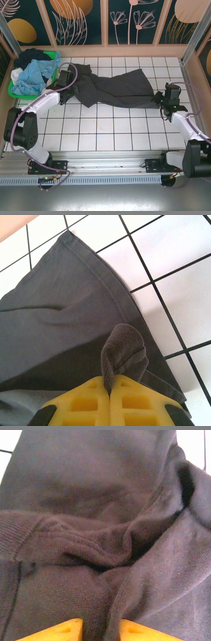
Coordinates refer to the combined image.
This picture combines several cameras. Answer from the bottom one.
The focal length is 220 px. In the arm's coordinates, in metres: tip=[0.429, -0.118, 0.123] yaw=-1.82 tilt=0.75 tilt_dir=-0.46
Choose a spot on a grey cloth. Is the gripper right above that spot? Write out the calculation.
Grey cloth: at (86, 501)
Going straight down, the gripper lands at: (75, 619)
Error right in the picture ≈ 0.006 m
Error up in the picture ≈ 0.111 m
Picture right, in the arm's axes = (cos(yaw), sin(yaw)) = (cos(-1.82), sin(-1.82)) = (-0.247, -0.969)
Picture up, in the arm's axes = (-sin(yaw), cos(yaw)) = (0.969, -0.247)
Move = error right × picture right + error up × picture up = 0.006 × (-0.247, -0.969) + 0.111 × (0.969, -0.247) = (0.106, -0.033) m
Target = tip + move = (0.429, -0.118) + (0.106, -0.033) = (0.535, -0.151) m
Length of the move = √(0.106² + (-0.033)²) = 0.111 m
Lined up (within 0.02 m)? 0.111 ≥ 0.02, so no
